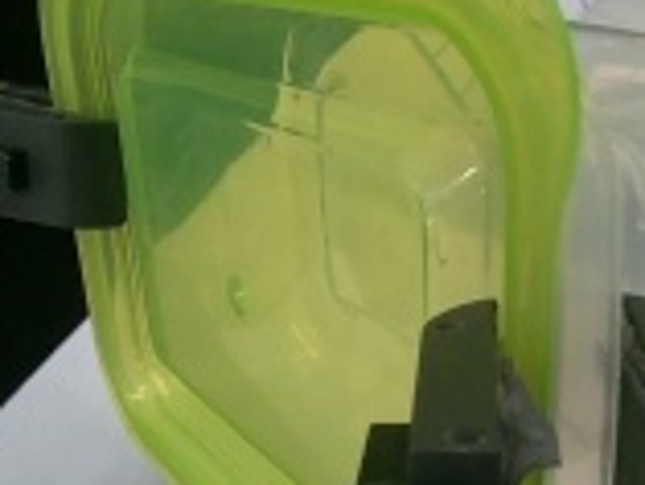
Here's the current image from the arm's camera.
dist the point at (605, 330) to the point at (104, 417)? Give it in cm.
43.7 cm
Out of the point at (14, 191) and the point at (18, 429), which is closer in?
the point at (14, 191)
Report the depth value at the point at (22, 252). Give it in cm.
124.1 cm
checking depth order, the point at (104, 417) or the point at (589, 425) nearer the camera?
the point at (589, 425)
Nearer to camera: the point at (605, 330), or the point at (80, 207)?
the point at (605, 330)
Determine the distance from the point at (80, 207) to the point at (14, 191). Give it in cm.
1.3 cm
